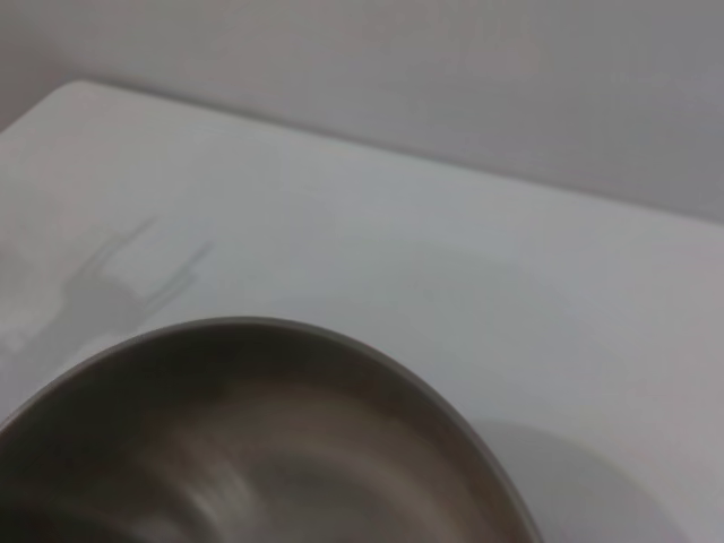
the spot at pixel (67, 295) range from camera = 18.2 in
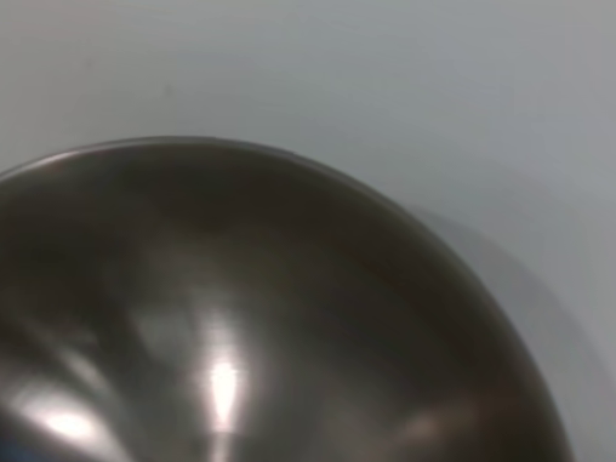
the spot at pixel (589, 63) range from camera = 11.9 in
